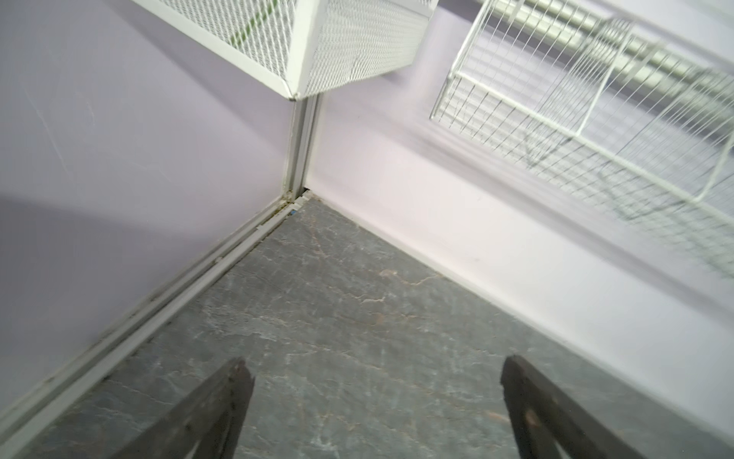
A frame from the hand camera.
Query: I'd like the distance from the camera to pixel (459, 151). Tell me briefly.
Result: The range from the camera to pixel (459, 151) is 43.7 cm.
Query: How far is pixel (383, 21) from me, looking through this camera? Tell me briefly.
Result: Pixel (383, 21) appears at a camera distance of 20.0 cm.
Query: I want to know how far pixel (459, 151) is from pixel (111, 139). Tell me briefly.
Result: The direct distance between pixel (459, 151) and pixel (111, 139) works out to 43.4 cm.
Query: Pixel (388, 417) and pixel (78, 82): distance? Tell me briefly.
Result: The distance from pixel (388, 417) to pixel (78, 82) is 40.5 cm.
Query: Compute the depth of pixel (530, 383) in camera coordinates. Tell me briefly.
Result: Measured from the camera, pixel (530, 383) is 7.9 cm away.
